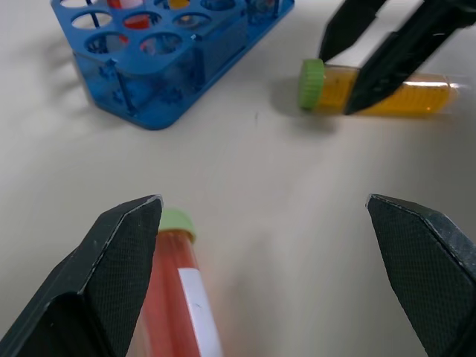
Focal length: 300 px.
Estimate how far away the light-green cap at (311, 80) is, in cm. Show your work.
Actual size ≈ 3.4 cm
Edge pixels: (309, 108), (313, 59)
Apparent size = √((313 − 309)² + (108 − 59)²) = 49 px
Depth = focal length × actual size / apparent size = 300 × 3.4 / 49 = 20.8 cm
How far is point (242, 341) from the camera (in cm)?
12.7
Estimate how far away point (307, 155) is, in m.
0.19
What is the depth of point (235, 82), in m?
0.24
